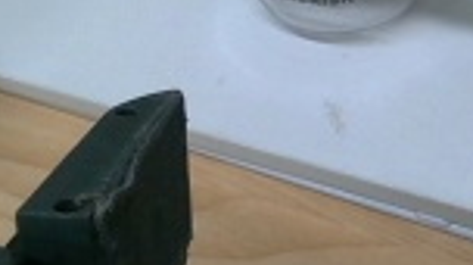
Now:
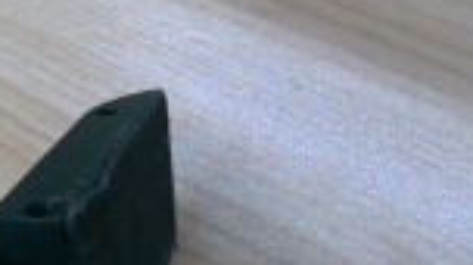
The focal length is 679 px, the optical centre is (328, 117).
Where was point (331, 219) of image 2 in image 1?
out of view
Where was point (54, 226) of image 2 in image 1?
on the gripper
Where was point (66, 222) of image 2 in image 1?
on the gripper
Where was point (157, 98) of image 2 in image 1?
on the gripper
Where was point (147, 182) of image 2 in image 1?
on the gripper
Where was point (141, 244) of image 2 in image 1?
on the gripper
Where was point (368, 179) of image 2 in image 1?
out of view
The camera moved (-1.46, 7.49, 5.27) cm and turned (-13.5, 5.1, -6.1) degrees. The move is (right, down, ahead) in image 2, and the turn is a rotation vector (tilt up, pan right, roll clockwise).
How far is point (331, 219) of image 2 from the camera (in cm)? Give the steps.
Same point in image 1: out of view, so can't triangulate
Estimated depth ≈ 10.8 cm
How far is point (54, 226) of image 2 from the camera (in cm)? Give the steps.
Same point in image 1: it moves with the camera, so can't triangulate
Estimated depth ≈ 6.2 cm
